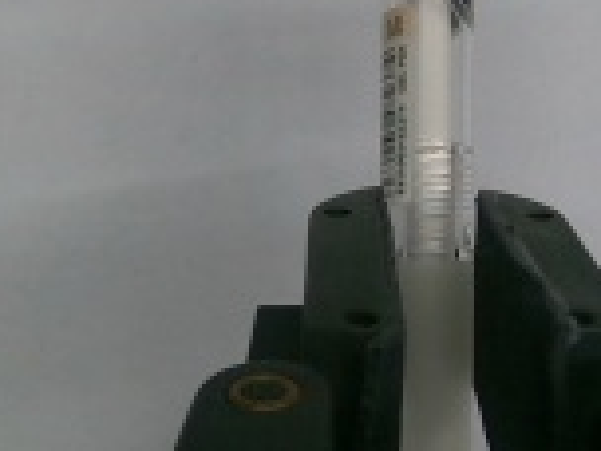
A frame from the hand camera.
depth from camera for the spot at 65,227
About 14.8 cm
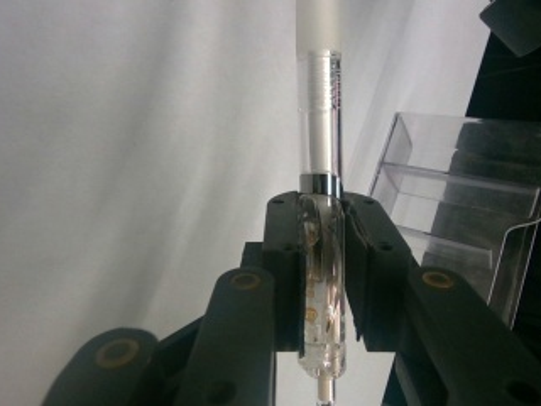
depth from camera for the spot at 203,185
About 12.7 cm
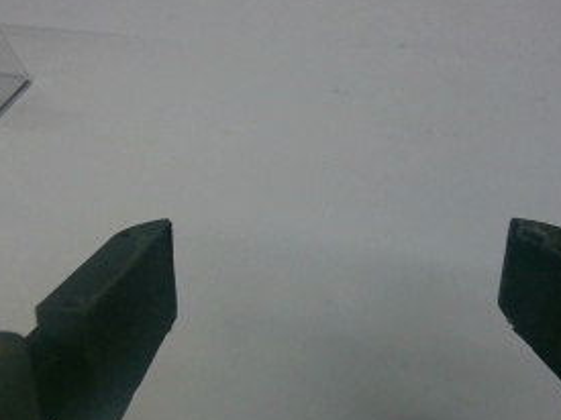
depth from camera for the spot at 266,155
About 20.4 cm
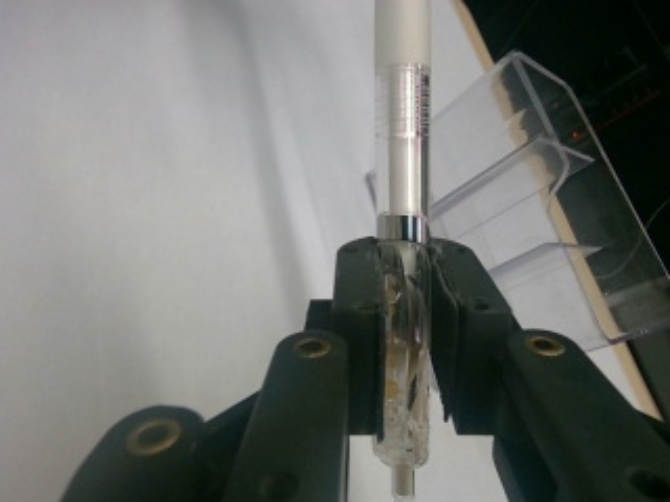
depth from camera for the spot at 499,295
About 7.9 cm
